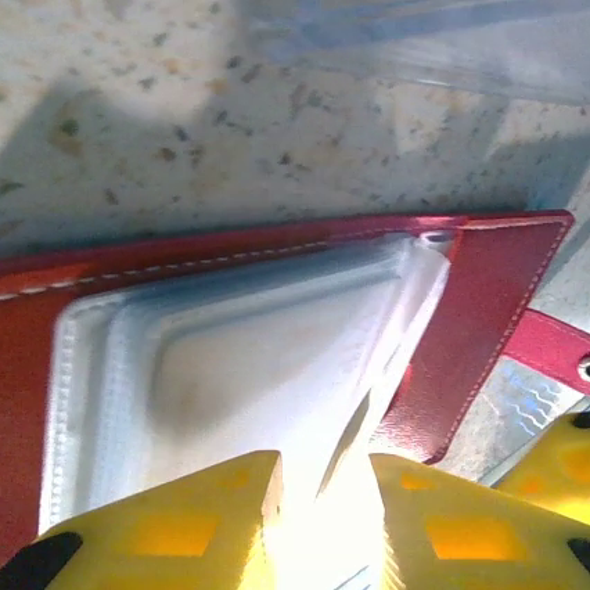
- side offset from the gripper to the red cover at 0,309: Left: 3.7 cm
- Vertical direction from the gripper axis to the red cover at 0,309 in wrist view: Up
